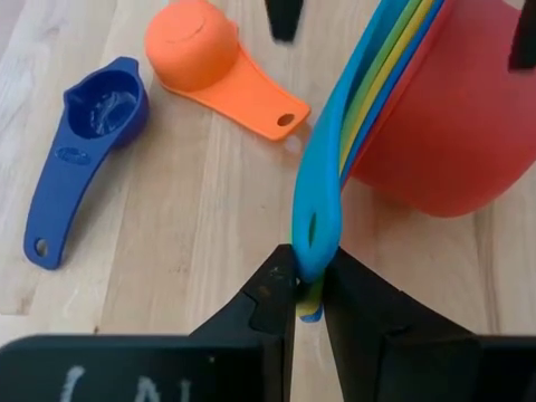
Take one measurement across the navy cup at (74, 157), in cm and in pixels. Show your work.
True size ~ 12.8 cm
Edges: (23, 245), (133, 59)
Apparent size = sqrt((133 - 23)**2 + (245 - 59)**2) = 216 px
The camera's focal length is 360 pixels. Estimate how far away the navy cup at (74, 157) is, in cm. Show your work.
Depth = focal length * true size / apparent size = 360 * 12.8 / 216 = 21.3 cm
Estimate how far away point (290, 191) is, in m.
0.194
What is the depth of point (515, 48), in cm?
8.7
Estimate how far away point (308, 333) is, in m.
0.167
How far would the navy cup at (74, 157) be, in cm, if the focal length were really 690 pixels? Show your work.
Depth = focal length * true size / apparent size = 690 * 12.8 / 216 = 40.9 cm
